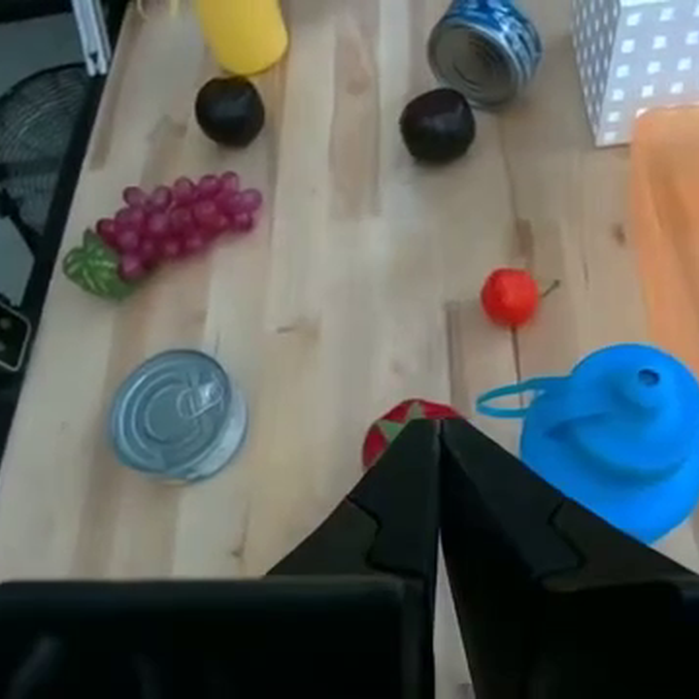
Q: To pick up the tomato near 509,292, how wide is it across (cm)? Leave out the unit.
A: 3.6
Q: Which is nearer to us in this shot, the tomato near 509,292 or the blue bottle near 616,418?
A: blue bottle
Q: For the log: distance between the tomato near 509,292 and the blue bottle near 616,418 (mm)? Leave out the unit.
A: 207
